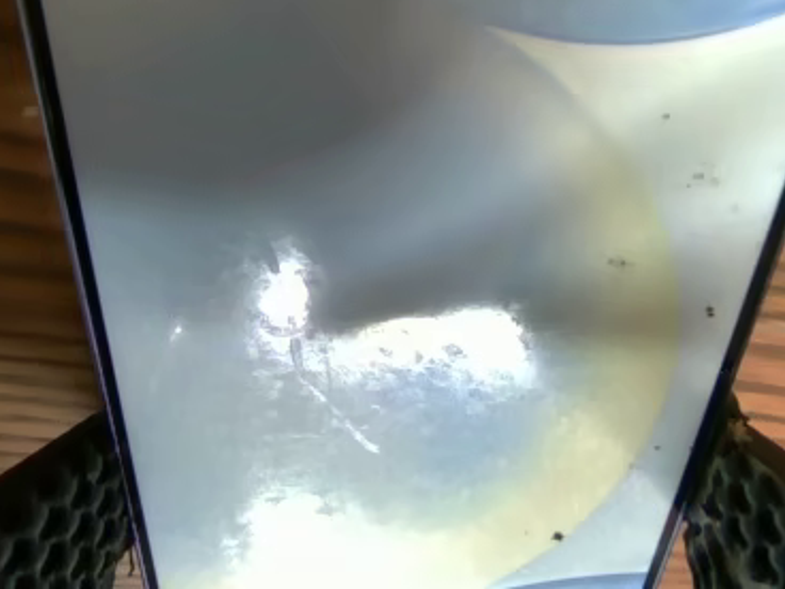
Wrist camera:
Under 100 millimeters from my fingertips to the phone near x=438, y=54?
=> Yep
